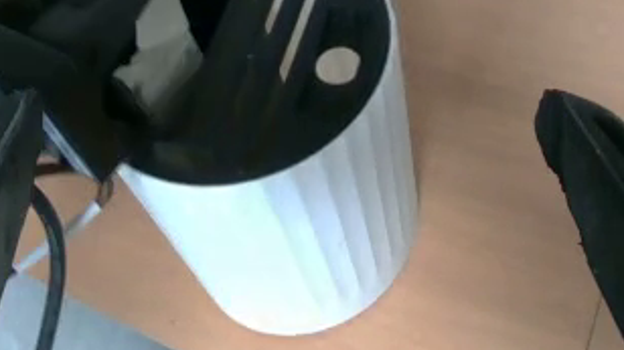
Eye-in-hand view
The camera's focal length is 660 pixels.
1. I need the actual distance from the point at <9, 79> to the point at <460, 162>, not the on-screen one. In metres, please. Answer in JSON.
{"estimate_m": 0.337}
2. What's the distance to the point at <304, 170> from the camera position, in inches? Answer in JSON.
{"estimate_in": 11.8}
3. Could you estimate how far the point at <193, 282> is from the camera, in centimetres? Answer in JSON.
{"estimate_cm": 48.1}
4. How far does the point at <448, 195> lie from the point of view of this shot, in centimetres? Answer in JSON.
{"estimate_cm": 48.0}
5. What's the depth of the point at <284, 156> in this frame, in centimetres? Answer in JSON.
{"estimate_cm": 29.8}
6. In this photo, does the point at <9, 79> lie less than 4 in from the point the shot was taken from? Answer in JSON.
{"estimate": false}
